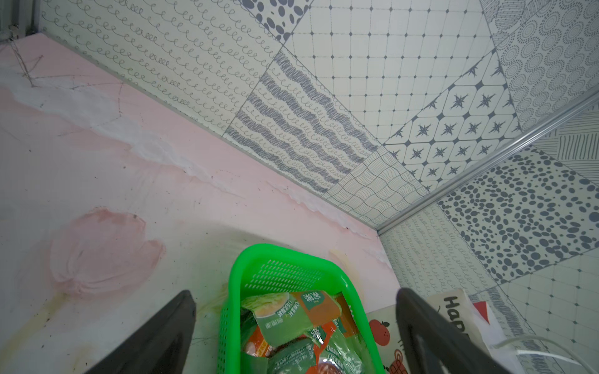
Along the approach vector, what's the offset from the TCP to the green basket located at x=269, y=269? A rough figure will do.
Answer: 18 cm
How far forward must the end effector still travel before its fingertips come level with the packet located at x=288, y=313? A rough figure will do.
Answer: 10 cm
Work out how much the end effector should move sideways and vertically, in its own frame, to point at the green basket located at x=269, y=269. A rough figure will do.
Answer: left 4 cm; down 18 cm
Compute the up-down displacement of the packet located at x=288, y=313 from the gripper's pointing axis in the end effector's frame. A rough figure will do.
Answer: down 17 cm
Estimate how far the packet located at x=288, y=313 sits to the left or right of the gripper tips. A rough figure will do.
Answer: left 1 cm
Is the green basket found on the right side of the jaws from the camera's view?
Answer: no
